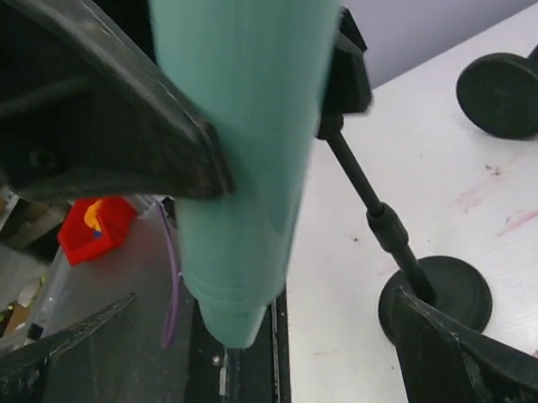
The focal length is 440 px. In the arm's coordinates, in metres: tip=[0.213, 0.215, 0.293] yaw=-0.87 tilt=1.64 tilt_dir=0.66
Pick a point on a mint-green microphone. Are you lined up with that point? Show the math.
Mint-green microphone: pixel (245, 39)
Where the gripper would land if lowered straight down: (266, 301)
Gap right in the picture ≈ 0.046 m (measured in the arm's xy plane; from this camera angle, the point appears left of the landing spot)
Gap up in the picture ≈ -0.019 m (measured in the arm's xy plane; from this camera angle, the point appears above the landing spot)
Picture right, in the arm's axes = (cos(yaw), sin(yaw)) = (cos(-0.87), sin(-0.87)) = (0.645, -0.764)
Picture up, in the arm's axes = (-sin(yaw), cos(yaw)) = (0.764, 0.645)
Move = gap right · picture right + gap up · picture up = 0.046 · (0.645, -0.764) + (-0.019) · (0.764, 0.645) = (0.015, -0.047) m
New position = tip + move = (0.213, 0.215) + (0.015, -0.047) = (0.228, 0.168) m
Distance to move = √(0.015² + (-0.047)²) = 0.049 m
Lined up (within 0.02 m)? 0.049 ≥ 0.02, so no
